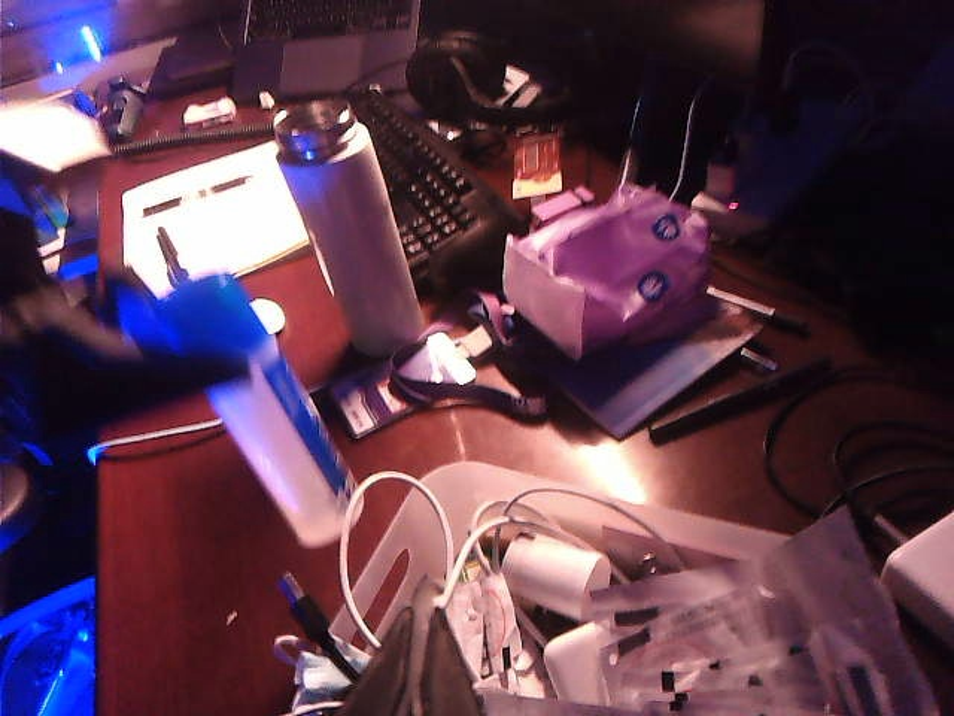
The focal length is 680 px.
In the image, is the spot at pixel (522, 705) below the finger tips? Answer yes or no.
yes
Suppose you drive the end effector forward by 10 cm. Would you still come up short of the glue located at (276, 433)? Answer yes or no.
yes
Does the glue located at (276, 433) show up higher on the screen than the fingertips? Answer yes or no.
yes
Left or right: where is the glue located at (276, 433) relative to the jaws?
left
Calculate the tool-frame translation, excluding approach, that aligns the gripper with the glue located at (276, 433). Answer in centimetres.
9 left; 12 down
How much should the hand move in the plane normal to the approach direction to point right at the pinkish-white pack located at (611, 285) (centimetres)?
9 right; 13 down
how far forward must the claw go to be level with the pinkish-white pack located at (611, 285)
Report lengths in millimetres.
379
